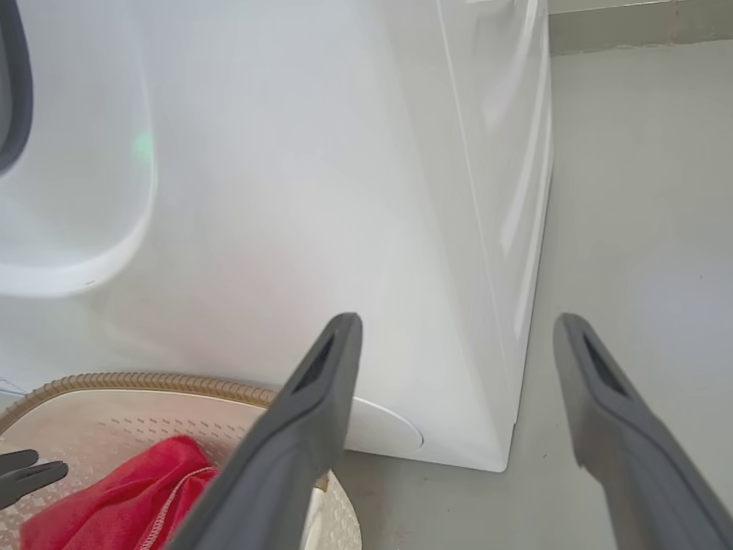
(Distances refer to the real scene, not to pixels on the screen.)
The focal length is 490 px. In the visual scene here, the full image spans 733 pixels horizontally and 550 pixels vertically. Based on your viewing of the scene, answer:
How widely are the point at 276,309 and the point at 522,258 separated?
222mm

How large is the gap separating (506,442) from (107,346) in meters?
0.304

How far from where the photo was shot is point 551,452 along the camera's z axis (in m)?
0.378

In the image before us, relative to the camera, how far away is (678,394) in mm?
374

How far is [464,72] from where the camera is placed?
0.211m

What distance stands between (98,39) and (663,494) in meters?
0.225

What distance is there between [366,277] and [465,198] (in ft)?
0.191

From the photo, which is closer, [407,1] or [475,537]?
[407,1]

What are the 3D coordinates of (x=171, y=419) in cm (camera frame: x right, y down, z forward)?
(-15.2, 11.4, 40.1)

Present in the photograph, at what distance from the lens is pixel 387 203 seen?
0.603 ft

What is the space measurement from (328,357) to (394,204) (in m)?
0.099

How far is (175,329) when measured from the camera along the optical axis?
1.062ft

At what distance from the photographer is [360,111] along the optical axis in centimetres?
15.8

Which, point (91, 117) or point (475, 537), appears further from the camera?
point (475, 537)

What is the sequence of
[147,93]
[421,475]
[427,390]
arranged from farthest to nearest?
[421,475] → [427,390] → [147,93]

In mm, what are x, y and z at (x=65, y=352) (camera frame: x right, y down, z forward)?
(-240, 63, 422)

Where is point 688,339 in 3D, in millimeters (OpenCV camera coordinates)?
(294, 59, 405)

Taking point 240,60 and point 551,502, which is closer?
point 240,60

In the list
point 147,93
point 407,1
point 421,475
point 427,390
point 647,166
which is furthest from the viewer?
point 647,166

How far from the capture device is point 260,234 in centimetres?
22.3

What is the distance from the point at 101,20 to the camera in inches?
7.35

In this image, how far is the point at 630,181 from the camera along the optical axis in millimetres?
573

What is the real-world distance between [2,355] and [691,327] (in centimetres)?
63.9
